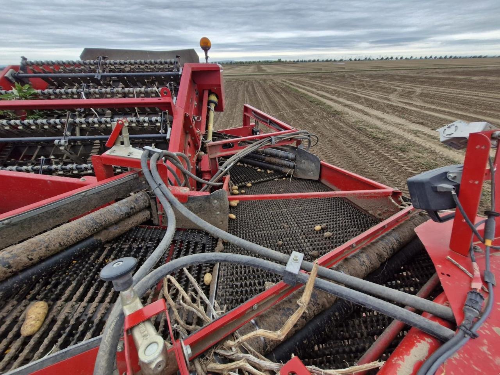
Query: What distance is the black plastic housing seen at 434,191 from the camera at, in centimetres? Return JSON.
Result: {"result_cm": 81.0}
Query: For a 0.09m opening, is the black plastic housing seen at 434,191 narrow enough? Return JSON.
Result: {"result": false}
